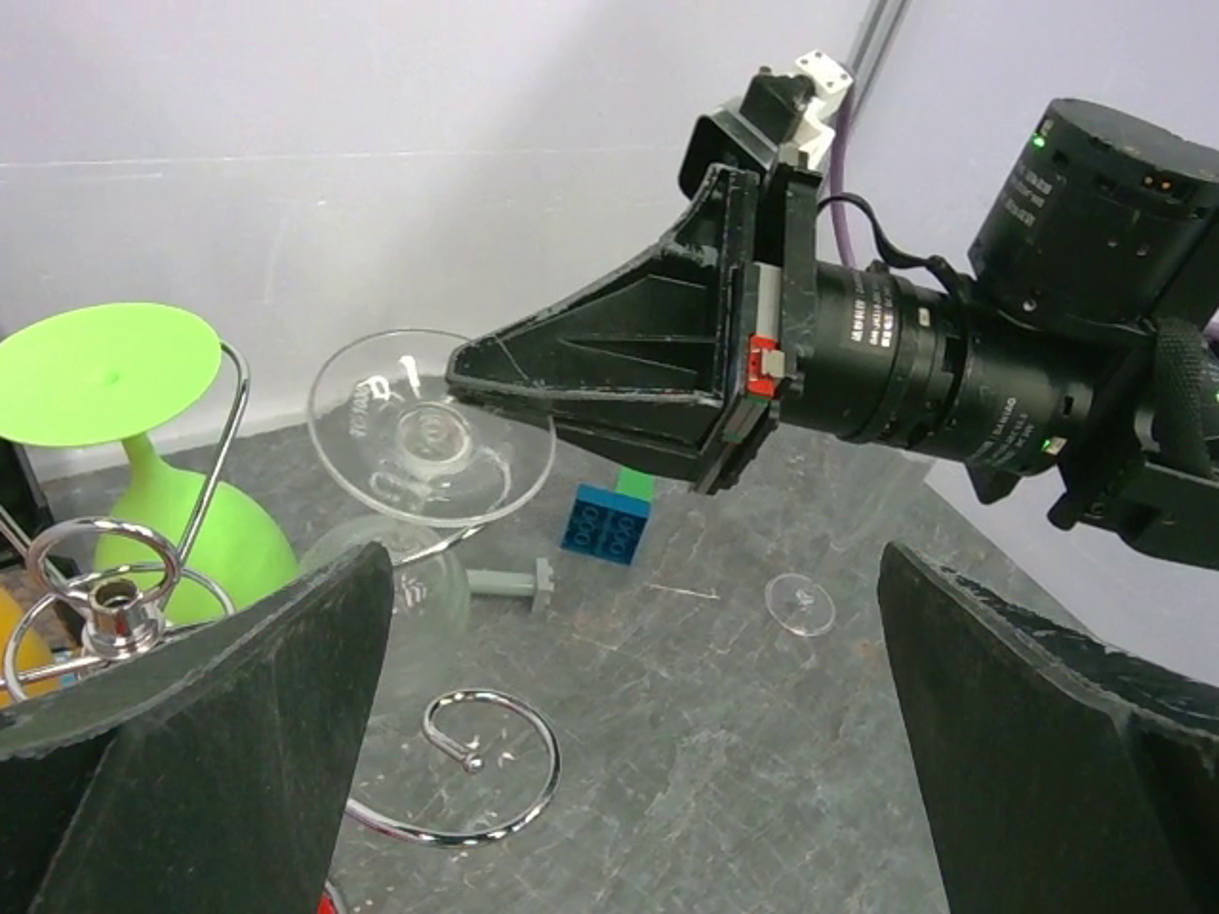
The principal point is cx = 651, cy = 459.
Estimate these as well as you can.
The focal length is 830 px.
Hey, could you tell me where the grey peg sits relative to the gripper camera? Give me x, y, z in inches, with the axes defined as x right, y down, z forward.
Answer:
[-4.5, 3.8, 25.7]
